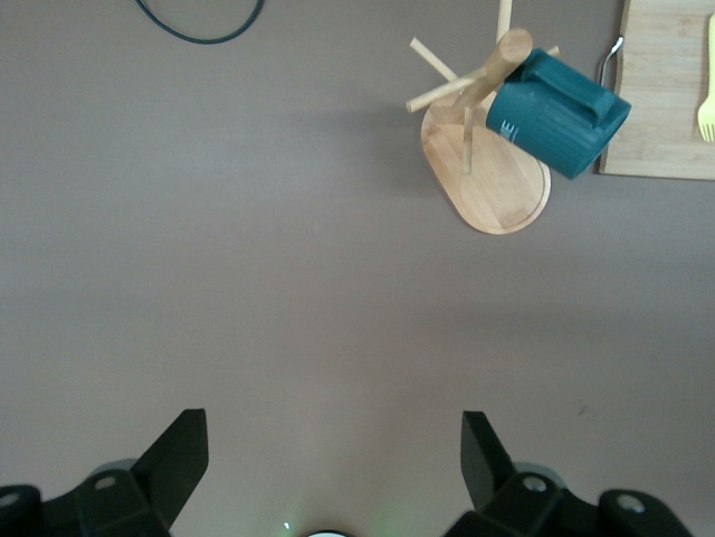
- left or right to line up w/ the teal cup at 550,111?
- Right.
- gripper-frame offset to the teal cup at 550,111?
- 16.9 cm right / 18.0 cm up / 21.5 cm forward.
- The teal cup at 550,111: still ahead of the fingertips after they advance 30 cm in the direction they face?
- No.
